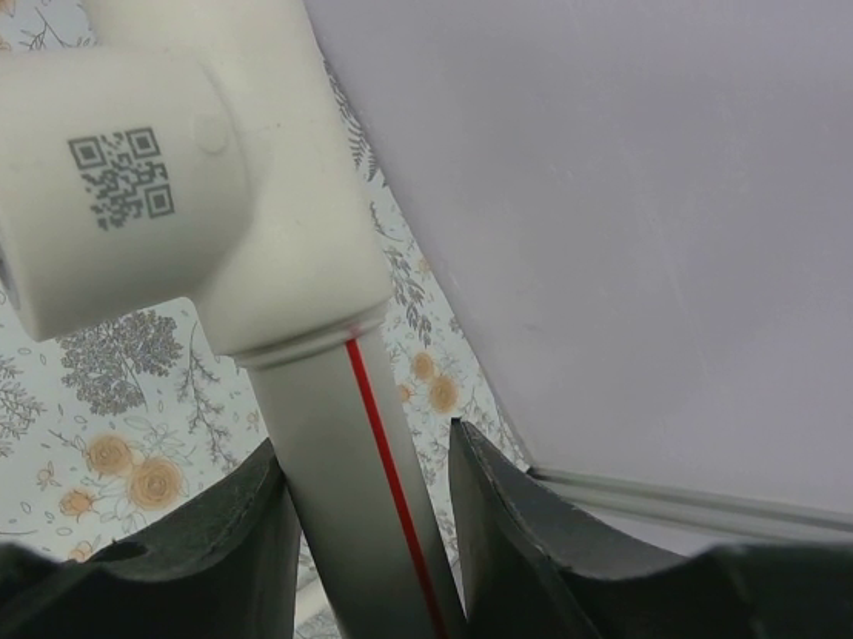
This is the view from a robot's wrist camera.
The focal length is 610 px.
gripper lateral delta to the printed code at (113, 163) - Left: 3 centimeters
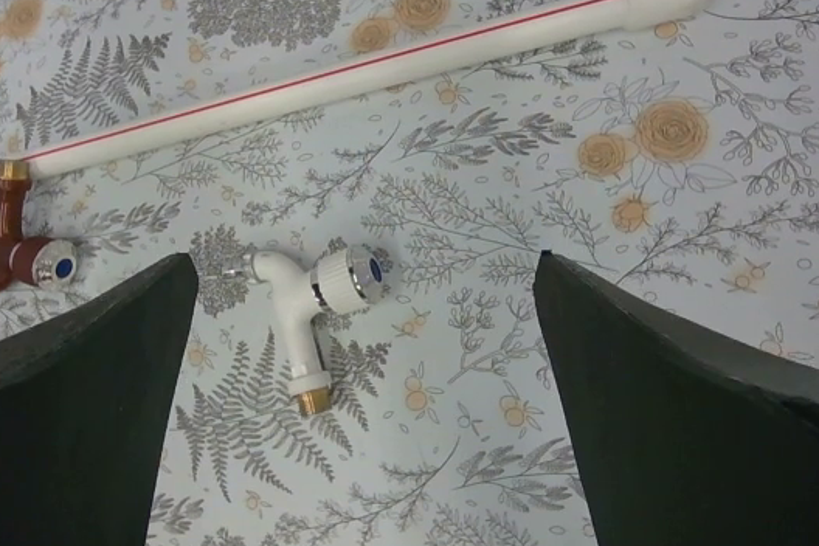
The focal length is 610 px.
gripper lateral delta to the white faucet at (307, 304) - Left: 4 centimeters
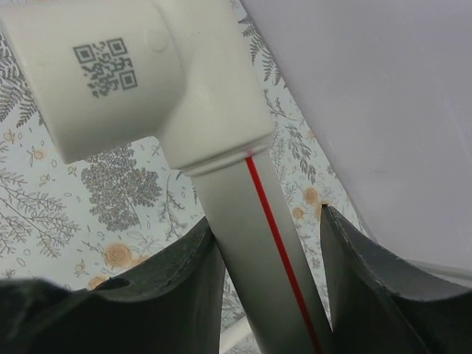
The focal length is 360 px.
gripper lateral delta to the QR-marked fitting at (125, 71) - Left: 3 centimeters
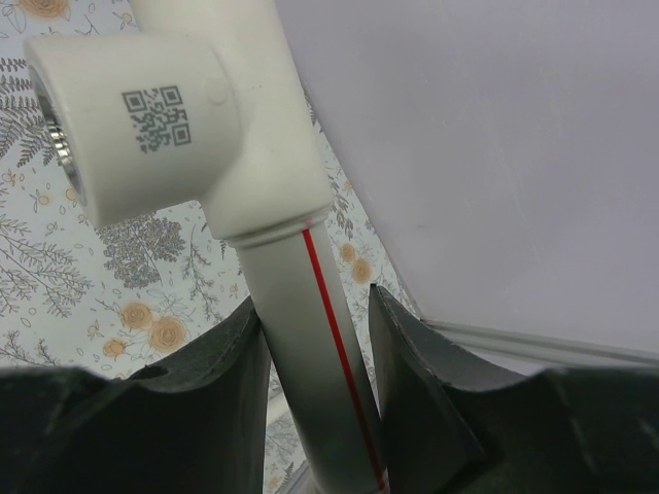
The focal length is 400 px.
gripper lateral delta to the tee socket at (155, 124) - Left: 3 centimeters
